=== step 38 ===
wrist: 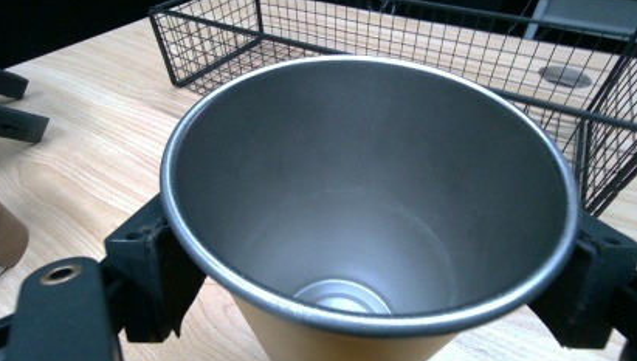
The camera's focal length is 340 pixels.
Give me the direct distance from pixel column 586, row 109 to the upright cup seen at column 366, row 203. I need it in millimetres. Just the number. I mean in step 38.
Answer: 307
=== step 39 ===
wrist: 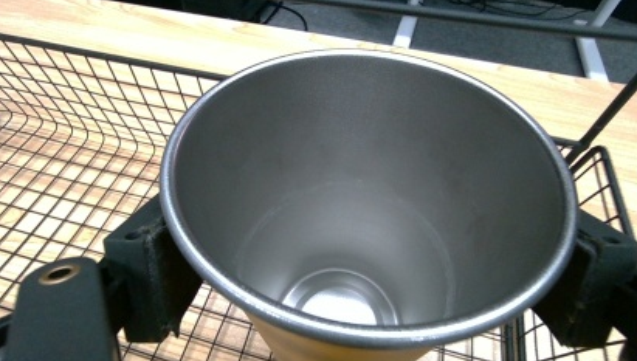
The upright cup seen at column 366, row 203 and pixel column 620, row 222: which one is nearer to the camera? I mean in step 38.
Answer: upright cup seen at column 366, row 203
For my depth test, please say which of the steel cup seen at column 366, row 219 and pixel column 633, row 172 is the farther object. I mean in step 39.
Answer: pixel column 633, row 172
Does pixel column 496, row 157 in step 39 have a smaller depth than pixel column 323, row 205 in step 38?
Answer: Yes.
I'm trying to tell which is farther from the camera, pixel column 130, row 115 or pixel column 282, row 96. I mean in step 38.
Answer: pixel column 130, row 115
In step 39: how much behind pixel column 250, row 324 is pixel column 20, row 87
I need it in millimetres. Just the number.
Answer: 107
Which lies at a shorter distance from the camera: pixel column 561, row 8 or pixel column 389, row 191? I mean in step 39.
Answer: pixel column 389, row 191
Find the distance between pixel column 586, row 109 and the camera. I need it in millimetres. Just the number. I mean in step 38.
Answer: 313
